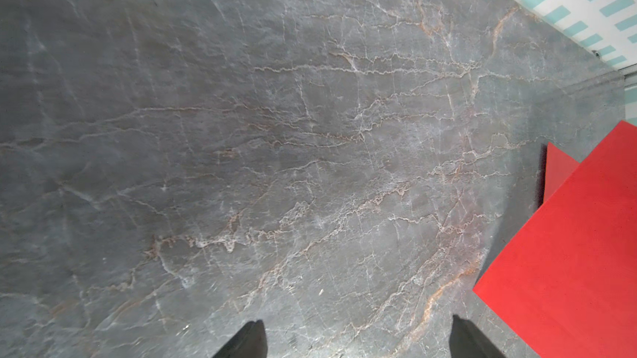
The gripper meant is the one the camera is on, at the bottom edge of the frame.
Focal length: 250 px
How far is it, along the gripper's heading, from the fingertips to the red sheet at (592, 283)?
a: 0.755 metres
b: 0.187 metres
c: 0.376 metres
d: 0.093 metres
d
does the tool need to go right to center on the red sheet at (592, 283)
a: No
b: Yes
b
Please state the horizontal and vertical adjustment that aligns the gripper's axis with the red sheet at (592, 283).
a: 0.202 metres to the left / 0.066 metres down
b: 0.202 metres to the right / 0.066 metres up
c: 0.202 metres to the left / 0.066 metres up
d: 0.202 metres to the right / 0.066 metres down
d
